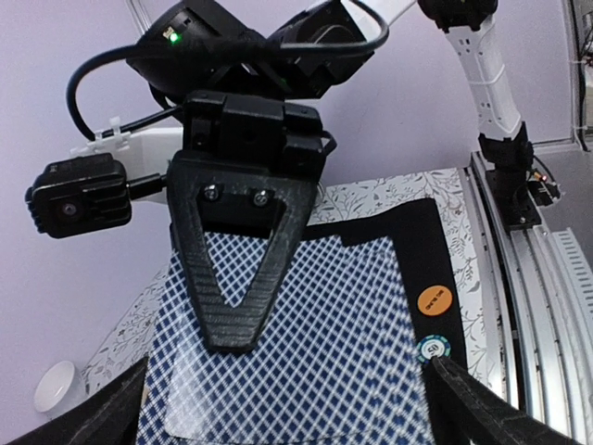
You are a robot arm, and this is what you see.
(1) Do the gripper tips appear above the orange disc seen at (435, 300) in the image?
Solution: No.
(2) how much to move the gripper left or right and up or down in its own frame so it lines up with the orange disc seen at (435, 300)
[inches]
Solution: Go 7 inches to the right and 7 inches down.
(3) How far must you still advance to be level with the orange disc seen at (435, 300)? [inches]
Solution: 9 inches from the fingertips.
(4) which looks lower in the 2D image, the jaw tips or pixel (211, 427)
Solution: In the 2D image, pixel (211, 427) appears lower than the jaw tips.
